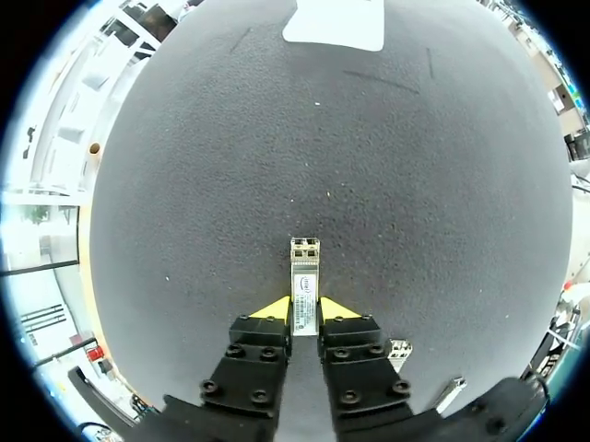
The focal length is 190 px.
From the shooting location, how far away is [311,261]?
0.331ft

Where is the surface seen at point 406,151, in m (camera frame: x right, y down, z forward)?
(0.060, -0.043, 0.097)

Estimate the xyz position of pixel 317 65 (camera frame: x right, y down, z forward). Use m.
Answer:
(0.009, -0.112, 0.102)

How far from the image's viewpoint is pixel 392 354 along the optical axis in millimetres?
92

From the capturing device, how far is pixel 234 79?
0.110 metres

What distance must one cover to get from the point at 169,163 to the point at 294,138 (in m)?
0.099

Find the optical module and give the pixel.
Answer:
[304, 267]

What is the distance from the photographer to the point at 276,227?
107 mm

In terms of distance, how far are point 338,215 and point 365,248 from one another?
2.3 centimetres

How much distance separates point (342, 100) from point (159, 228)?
0.519ft

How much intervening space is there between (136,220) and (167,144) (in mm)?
72

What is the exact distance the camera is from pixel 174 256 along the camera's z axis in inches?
4.61

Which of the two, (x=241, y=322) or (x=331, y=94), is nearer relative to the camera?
(x=241, y=322)

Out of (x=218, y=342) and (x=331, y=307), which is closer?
(x=331, y=307)

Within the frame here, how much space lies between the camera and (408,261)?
3.85 inches

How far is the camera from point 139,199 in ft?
0.402

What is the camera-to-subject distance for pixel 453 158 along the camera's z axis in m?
0.092
